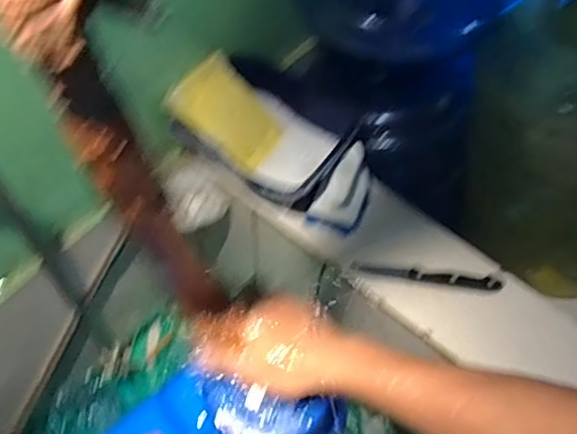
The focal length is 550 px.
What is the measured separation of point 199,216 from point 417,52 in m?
0.345

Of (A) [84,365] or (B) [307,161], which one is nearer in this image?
(B) [307,161]

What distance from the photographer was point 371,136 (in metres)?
0.737

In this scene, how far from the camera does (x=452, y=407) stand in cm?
41.2

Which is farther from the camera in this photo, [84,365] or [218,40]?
[84,365]

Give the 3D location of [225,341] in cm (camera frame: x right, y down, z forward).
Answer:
(-5.4, 10.7, 47.7)

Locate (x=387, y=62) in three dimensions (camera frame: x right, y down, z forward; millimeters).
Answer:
(122, -190, 678)

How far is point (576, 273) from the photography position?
0.848 metres

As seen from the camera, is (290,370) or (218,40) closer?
(290,370)

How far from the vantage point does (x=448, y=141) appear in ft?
2.816

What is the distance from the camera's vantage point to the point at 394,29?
0.654m

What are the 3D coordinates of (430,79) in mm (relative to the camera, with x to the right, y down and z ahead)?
(201, -194, 780)

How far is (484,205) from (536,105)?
0.255m

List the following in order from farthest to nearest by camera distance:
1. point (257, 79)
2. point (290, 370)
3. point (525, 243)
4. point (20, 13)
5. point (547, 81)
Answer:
point (525, 243) → point (257, 79) → point (547, 81) → point (290, 370) → point (20, 13)

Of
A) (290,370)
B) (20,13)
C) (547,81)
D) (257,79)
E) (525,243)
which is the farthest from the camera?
(525,243)

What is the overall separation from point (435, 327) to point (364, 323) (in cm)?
10.1

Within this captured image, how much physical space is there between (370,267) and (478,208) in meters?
0.314

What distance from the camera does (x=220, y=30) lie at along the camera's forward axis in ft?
2.270

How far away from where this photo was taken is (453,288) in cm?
65.7

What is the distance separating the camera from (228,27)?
2.268 ft

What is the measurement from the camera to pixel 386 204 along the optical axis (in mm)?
717

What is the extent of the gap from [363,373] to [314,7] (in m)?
0.446

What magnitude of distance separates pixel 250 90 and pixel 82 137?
49.0 cm
